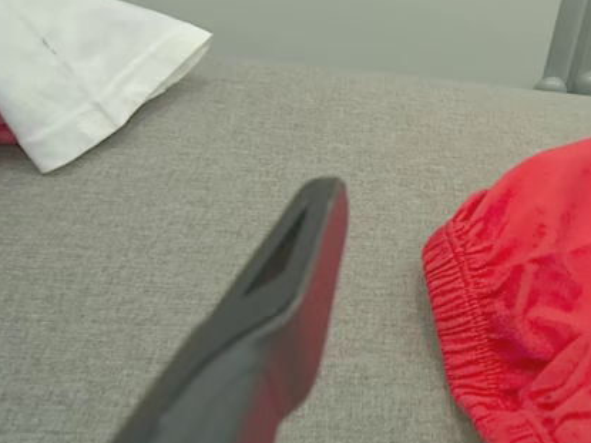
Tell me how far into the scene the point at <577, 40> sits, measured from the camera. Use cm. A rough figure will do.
72
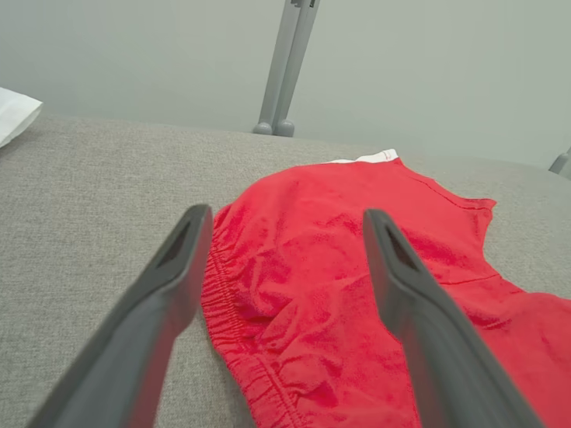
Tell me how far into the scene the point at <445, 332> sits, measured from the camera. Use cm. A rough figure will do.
7
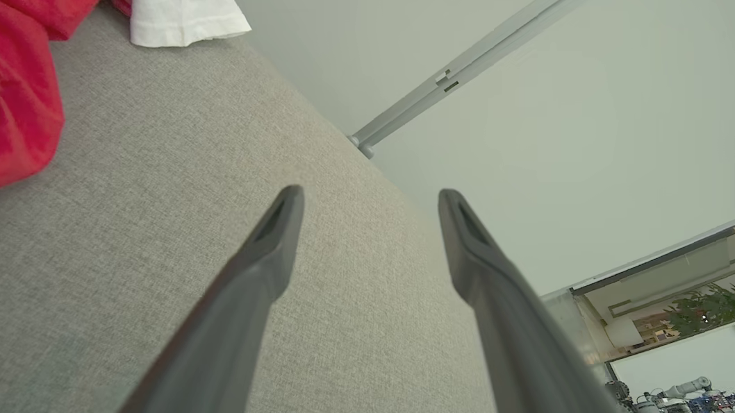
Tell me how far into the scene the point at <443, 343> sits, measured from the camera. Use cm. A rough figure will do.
37
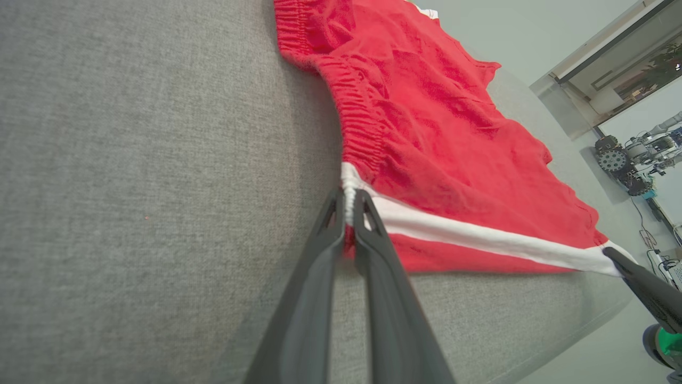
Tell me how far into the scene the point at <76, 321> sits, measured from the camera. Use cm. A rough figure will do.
7
